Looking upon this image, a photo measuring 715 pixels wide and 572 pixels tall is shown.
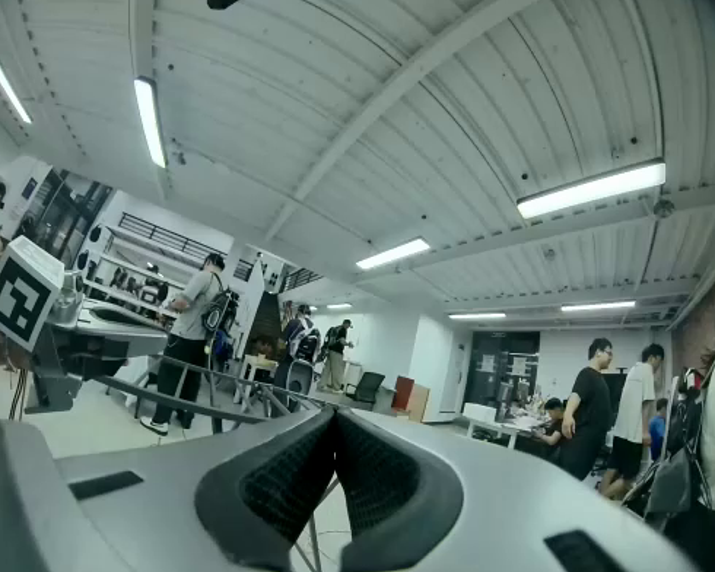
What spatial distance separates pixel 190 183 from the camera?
262.6 centimetres

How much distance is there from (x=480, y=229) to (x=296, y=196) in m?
2.237

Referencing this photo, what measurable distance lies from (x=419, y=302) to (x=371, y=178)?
3.198 metres

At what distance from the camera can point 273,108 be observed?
61.43 inches

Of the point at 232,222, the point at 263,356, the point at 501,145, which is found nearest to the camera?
the point at 501,145

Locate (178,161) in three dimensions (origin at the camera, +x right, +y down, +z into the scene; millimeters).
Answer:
(-1814, -1343, 1713)

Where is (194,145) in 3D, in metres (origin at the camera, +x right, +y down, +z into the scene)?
(-1.850, -1.694, 1.954)

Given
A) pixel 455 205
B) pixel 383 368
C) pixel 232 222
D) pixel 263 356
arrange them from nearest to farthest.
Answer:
pixel 455 205
pixel 263 356
pixel 232 222
pixel 383 368

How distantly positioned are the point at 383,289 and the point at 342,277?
1147 millimetres

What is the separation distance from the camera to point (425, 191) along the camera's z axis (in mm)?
2222

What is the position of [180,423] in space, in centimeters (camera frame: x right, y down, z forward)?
(-173.6, 134.8, 152.7)

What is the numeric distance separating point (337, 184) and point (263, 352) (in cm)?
252.1

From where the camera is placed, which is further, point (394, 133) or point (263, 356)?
point (263, 356)

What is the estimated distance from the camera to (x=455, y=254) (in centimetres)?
291.7

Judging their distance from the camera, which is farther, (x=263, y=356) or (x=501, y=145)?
(x=263, y=356)

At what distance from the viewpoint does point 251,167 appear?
2.284 m

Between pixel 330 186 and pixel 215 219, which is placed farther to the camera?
pixel 215 219

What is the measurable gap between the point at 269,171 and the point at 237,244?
1.757 meters

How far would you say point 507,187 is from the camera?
1.847m

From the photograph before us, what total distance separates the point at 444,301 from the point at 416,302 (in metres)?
0.780

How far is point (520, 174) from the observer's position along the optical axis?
166.2 centimetres

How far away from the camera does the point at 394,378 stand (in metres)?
4.423

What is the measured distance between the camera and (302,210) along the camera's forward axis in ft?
9.792
